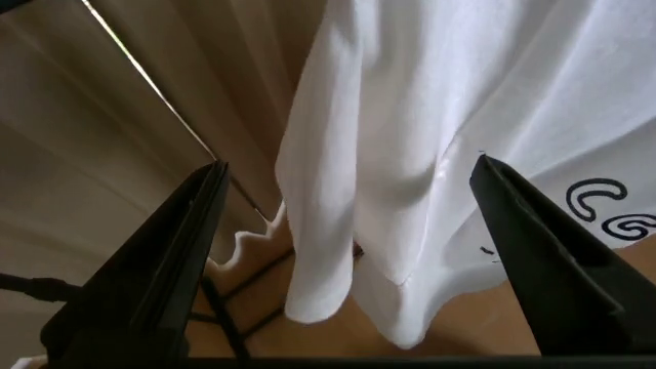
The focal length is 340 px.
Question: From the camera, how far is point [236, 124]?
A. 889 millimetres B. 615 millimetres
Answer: A. 889 millimetres

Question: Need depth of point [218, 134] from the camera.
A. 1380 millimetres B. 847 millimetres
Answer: B. 847 millimetres

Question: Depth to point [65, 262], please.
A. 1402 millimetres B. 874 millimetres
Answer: B. 874 millimetres

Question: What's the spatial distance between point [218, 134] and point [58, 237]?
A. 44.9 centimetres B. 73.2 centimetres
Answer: A. 44.9 centimetres

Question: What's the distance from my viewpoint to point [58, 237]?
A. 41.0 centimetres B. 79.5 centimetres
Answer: B. 79.5 centimetres

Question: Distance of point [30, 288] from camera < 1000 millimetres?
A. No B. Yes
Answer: B. Yes

